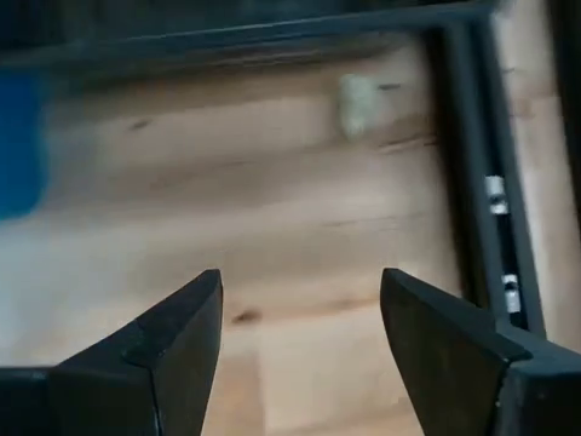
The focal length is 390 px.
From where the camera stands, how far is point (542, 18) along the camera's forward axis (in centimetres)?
16.7

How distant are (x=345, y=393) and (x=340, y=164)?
0.306 feet

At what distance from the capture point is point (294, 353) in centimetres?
15.9

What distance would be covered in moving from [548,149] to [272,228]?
0.119m

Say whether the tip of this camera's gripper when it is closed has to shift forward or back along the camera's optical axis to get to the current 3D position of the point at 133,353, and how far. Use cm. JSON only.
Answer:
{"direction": "back", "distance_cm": 5.0}

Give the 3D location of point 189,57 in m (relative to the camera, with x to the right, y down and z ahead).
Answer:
(-0.034, -0.053, 0.128)

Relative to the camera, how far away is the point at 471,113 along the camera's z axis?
150 millimetres

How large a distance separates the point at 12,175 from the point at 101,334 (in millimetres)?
74

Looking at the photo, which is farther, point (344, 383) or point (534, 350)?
point (344, 383)

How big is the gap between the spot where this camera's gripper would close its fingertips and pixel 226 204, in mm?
63

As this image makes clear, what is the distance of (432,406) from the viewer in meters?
0.080

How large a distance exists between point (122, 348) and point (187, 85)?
0.124 meters

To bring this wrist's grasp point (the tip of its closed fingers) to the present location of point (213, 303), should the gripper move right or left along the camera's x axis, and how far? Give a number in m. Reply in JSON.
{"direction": "left", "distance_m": 0.022}

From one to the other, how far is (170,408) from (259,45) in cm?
11.4

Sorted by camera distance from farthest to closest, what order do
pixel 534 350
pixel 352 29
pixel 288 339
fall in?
pixel 288 339
pixel 352 29
pixel 534 350

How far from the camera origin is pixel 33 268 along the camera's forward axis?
152mm

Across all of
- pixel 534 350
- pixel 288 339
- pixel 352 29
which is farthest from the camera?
pixel 288 339

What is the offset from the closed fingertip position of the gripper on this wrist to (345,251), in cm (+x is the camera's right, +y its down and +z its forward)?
(1.7, -0.5, 5.2)

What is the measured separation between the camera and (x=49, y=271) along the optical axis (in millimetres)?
153

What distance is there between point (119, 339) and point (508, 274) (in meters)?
0.141

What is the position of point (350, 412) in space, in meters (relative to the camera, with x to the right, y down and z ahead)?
(0.024, 0.079, 0.160)

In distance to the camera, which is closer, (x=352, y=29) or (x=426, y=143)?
(x=352, y=29)

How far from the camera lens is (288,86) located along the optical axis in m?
0.162

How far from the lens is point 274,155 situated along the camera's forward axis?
6.33 inches

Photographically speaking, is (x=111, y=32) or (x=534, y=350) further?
(x=111, y=32)

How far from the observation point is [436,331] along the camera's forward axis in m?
0.078

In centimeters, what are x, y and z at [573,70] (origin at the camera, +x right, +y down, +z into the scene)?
(11.1, -5.8, 16.0)
